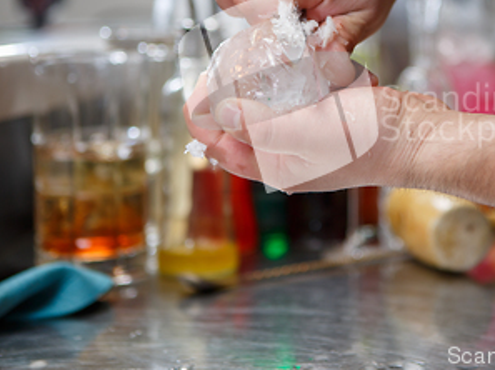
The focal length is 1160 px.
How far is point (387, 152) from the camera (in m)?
0.621
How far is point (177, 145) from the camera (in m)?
0.939
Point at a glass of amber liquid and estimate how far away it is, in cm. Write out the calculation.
Location: (92, 160)
Edge pixels: (90, 54), (95, 269)
Size in the image = sqrt((95 - 90)**2 + (269 - 54)**2) = 215 px
Physical size ~ 16.3 cm
Distance = focal length * physical size / size in the image = 1160 * 16.3 / 215 = 87.9 cm
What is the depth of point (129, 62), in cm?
89.4
